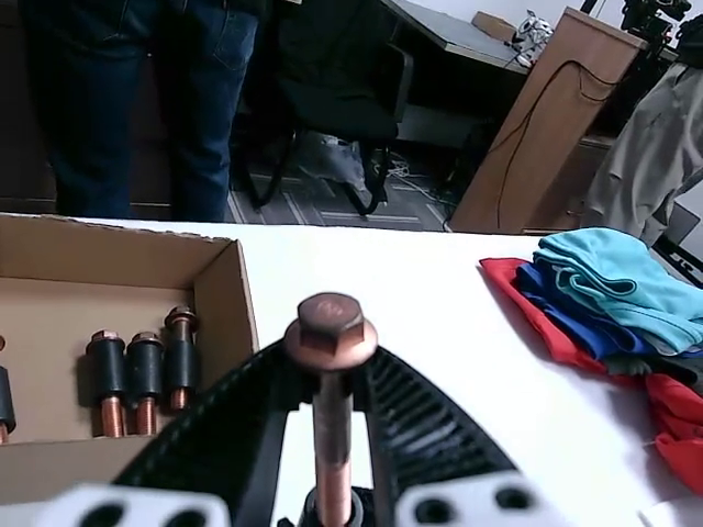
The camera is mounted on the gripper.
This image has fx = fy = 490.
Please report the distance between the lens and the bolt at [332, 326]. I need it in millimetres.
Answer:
115 mm.
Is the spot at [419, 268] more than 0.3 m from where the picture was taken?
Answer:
Yes.
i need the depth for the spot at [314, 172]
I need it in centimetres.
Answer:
195.6 cm.
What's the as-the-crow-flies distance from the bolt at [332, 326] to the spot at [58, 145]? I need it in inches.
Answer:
32.1 in.
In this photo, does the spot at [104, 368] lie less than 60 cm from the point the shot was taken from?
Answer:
Yes.
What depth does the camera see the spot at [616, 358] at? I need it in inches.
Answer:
17.3 in.
